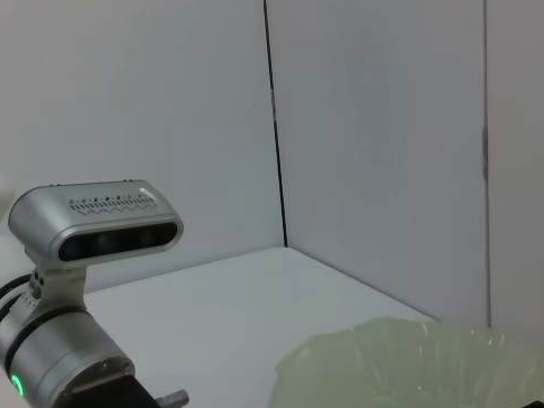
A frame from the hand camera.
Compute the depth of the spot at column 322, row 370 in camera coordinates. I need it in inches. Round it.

Depth: 22 inches.

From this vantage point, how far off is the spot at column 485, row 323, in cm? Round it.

66 centimetres or so.

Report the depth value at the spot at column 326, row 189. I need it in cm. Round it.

Approximately 87 centimetres.

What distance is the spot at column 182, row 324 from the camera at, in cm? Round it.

Close to 76 centimetres.

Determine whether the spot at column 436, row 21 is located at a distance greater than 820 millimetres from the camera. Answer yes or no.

no

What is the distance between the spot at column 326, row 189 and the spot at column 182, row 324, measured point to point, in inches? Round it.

roughly 10 inches

